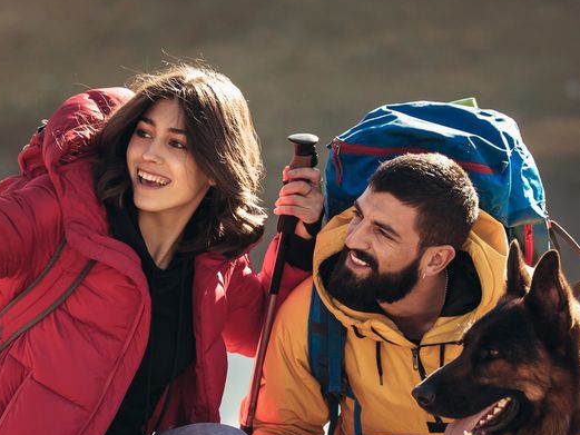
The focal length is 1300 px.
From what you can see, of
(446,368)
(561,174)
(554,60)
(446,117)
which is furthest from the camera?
(554,60)

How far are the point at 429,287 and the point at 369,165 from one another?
59cm

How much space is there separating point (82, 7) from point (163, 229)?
35.4 metres

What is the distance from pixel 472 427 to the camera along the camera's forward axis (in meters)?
4.53

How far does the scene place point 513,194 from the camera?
5342mm

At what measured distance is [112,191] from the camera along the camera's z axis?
4.97 meters

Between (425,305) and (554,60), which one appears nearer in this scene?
(425,305)

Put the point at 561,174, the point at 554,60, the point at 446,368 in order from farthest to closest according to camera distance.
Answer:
the point at 554,60 > the point at 561,174 > the point at 446,368

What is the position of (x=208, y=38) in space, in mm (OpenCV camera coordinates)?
(-2274, -5000, 37005)

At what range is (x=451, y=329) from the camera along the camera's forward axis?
5078 mm

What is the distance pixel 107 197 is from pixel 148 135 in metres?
0.29

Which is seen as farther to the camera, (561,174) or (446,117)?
(561,174)

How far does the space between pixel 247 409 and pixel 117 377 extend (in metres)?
0.95

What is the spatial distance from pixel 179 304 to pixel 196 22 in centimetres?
3344

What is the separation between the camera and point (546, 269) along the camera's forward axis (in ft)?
13.7

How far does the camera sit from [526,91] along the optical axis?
33.1 m

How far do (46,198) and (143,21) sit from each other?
33.6 metres

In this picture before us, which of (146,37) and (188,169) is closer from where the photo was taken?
(188,169)

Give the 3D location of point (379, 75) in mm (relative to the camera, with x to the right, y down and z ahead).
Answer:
(2284, -3635, 33736)

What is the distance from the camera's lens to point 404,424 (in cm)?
530

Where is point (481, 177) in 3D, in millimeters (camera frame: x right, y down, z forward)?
(773, -160, 5285)

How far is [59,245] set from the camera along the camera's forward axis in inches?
194

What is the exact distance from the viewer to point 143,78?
5234mm
